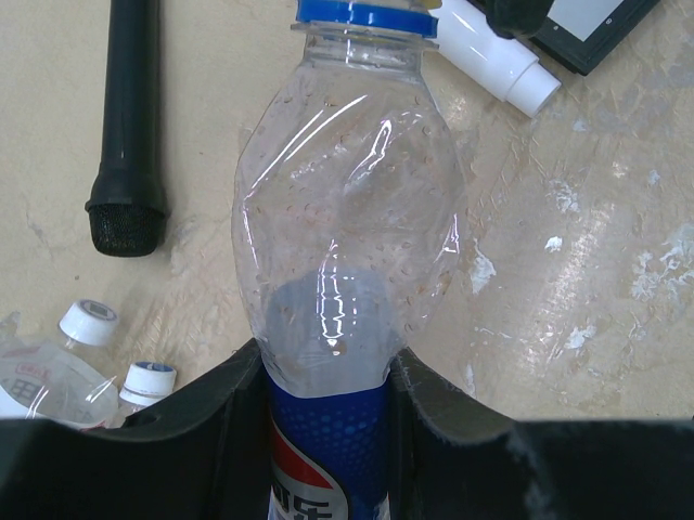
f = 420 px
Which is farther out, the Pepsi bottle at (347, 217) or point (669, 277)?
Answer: It's point (669, 277).
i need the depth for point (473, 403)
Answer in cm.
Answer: Maybe 8.1 centimetres.
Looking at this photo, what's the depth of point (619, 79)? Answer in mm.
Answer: Somewhere near 263 millimetres.
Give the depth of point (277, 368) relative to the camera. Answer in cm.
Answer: It's about 9.3 centimetres away.
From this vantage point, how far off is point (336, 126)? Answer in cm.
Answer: The camera is 8.2 centimetres from point (336, 126).
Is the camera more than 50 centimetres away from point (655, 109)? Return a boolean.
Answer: False
